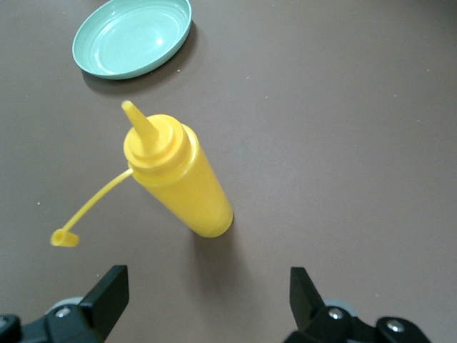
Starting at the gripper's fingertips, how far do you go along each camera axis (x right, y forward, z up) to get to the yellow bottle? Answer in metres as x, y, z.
(-0.024, -0.008, 0.065)

